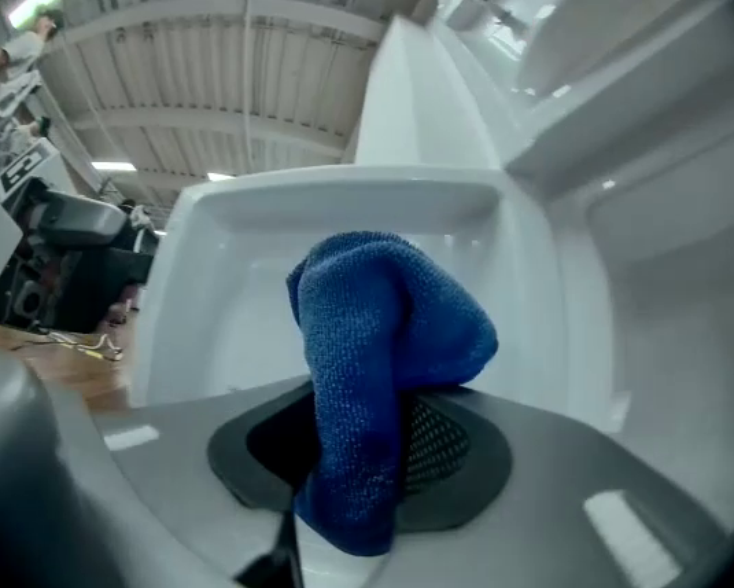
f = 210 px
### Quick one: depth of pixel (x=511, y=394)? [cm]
11.4 cm

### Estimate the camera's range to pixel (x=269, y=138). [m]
2.238 m

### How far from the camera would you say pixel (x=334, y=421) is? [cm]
7.4 cm

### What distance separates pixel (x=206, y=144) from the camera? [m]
2.331 m

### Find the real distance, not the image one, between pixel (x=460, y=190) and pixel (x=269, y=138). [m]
3.260 m

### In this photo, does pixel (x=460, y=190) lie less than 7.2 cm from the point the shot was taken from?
no

